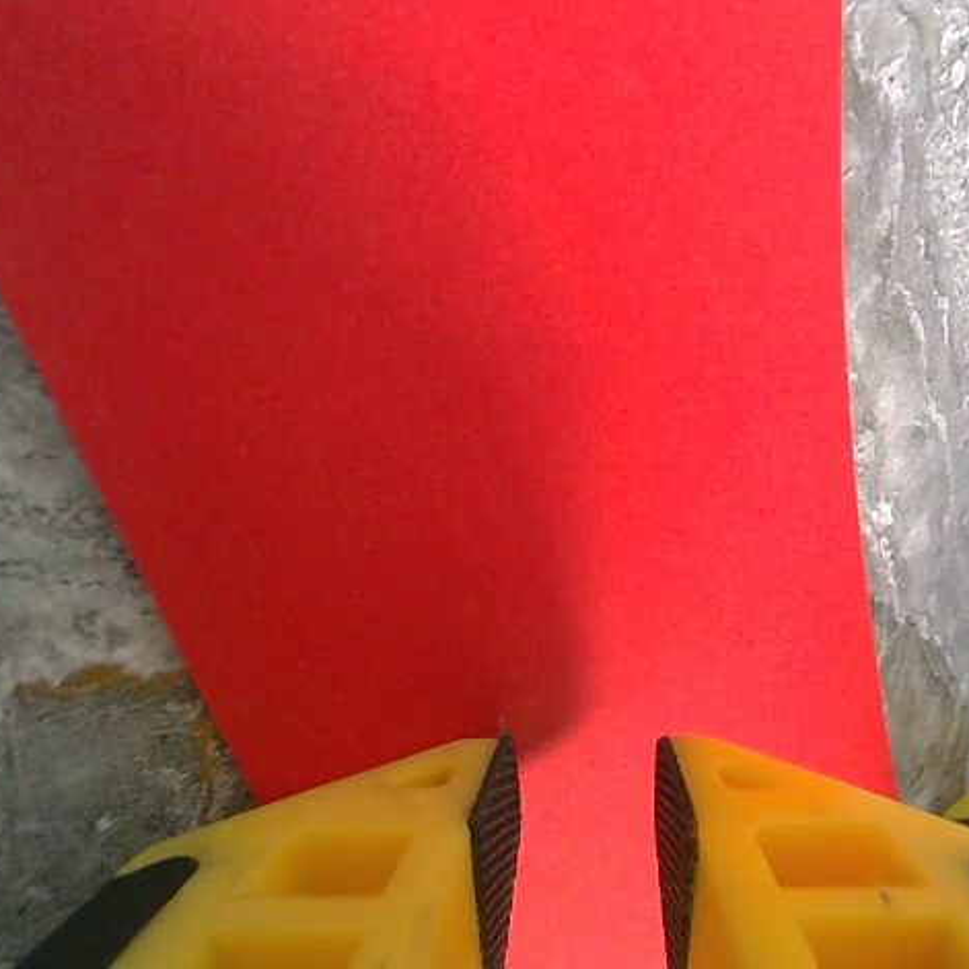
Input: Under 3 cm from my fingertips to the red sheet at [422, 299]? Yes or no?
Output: No
